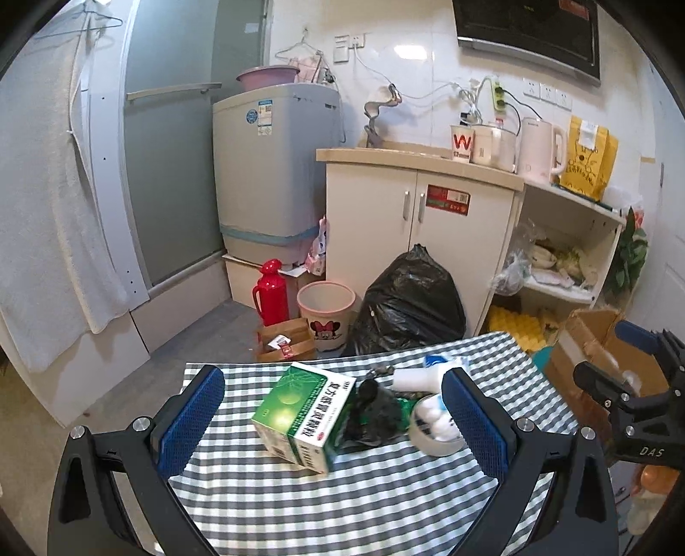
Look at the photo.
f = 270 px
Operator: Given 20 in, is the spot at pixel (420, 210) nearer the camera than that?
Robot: no
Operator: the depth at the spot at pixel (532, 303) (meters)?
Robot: The depth is 1.114 m.
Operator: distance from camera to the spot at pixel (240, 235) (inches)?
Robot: Maybe 45.4 in.
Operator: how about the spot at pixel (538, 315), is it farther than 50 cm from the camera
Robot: yes
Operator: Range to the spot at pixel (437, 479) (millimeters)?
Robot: It's roughly 219 mm from the lens.
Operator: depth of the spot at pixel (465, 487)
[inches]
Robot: I'd estimate 8.1 in.
